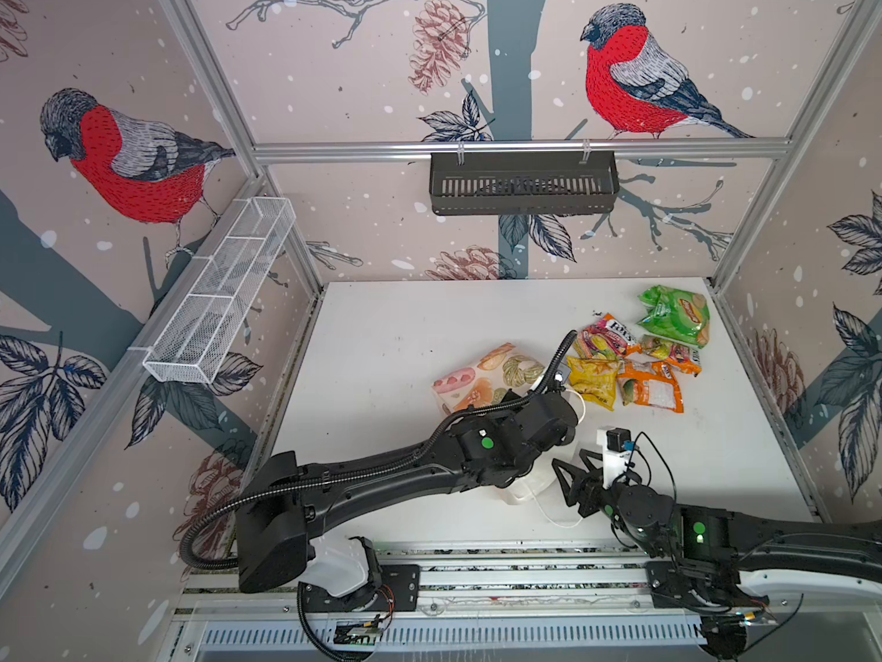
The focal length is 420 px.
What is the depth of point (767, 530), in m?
0.543
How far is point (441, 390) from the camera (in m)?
0.887
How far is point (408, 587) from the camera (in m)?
0.743
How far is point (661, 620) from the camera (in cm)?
71.7
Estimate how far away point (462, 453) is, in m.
0.511
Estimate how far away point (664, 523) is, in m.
0.545
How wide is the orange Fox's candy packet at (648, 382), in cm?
14.7
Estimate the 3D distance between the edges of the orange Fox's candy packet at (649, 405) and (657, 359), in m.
0.131
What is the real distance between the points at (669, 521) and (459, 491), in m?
0.272
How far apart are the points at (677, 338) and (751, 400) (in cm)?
21.6
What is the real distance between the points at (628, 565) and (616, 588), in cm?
4.5
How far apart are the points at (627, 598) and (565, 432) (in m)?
0.406
